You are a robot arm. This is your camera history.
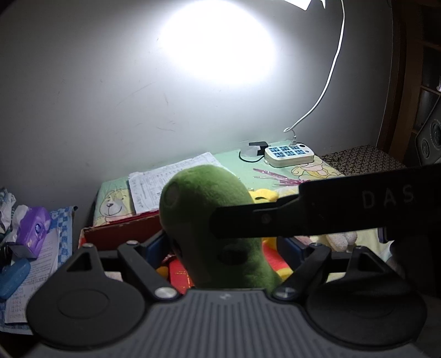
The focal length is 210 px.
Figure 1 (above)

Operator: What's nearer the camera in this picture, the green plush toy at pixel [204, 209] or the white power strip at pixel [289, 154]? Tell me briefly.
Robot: I'd say the green plush toy.
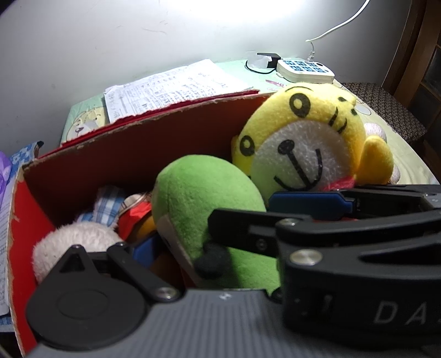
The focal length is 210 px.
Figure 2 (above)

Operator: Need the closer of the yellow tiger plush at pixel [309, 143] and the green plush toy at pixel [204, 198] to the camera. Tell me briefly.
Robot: The green plush toy sits closer.
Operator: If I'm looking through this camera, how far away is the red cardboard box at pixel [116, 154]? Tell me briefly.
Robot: Estimated at 6.1 inches.
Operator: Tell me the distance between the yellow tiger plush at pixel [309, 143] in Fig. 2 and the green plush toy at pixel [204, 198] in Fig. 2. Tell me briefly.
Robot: 3.1 inches or so.
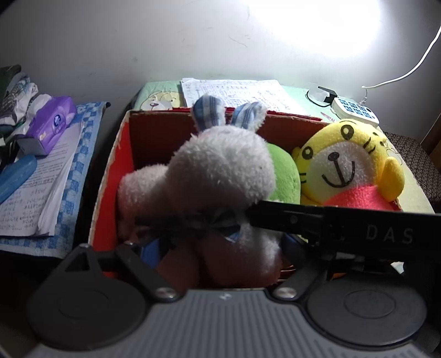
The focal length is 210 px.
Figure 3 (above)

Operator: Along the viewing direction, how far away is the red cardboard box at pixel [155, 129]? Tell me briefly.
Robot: 8.2 inches.
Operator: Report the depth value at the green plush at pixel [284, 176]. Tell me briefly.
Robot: 7.2 inches.
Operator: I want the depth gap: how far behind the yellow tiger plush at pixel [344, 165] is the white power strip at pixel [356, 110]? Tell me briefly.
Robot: The white power strip at pixel [356, 110] is farther by 13.3 inches.
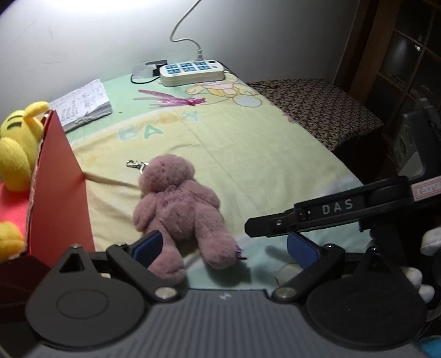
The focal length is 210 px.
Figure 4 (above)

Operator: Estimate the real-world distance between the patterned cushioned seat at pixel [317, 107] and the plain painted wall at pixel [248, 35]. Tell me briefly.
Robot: It's about 15.5 inches.
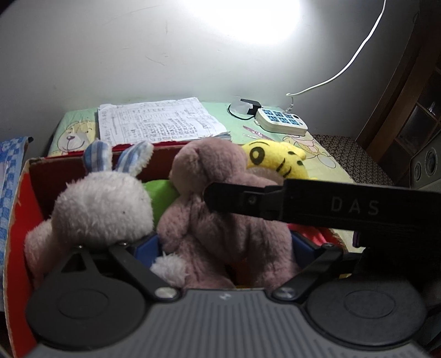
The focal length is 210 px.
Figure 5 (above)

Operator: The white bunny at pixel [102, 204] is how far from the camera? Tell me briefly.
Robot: Roughly 3.6 inches.
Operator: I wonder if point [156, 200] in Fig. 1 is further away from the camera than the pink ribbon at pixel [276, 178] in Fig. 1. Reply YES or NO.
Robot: NO
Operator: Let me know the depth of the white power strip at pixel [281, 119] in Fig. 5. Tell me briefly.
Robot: It's 23.3 inches away.
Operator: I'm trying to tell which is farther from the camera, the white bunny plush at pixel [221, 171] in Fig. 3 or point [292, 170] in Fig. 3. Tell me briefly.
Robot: Point [292, 170] in Fig. 3 is deeper.
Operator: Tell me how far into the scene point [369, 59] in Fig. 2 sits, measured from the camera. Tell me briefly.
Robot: It's 30.1 inches away.
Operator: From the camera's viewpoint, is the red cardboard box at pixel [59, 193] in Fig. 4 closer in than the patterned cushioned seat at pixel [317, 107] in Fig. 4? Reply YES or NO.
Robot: YES
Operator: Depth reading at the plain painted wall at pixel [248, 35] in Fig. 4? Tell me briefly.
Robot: It's 24.5 inches away.
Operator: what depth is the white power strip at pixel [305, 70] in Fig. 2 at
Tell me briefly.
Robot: It's roughly 18.1 inches from the lens.
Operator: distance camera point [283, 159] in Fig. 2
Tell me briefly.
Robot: About 5.3 inches.
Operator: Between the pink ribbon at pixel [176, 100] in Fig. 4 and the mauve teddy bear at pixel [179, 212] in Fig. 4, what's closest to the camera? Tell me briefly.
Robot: The mauve teddy bear, I think.
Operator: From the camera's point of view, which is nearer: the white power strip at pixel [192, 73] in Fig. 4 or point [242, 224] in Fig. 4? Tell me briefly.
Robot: Point [242, 224] in Fig. 4 is the nearer one.
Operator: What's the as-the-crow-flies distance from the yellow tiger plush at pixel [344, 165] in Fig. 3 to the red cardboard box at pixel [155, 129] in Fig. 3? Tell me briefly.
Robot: ~8.0 inches
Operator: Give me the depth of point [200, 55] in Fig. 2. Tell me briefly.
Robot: About 18.6 inches.
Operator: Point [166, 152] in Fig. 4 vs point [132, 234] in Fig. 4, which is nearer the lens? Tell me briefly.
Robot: Point [132, 234] in Fig. 4, it seems.
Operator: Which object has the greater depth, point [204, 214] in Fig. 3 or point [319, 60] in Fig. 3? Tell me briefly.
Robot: I think point [319, 60] in Fig. 3.
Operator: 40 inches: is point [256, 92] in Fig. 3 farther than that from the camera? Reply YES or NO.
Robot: NO
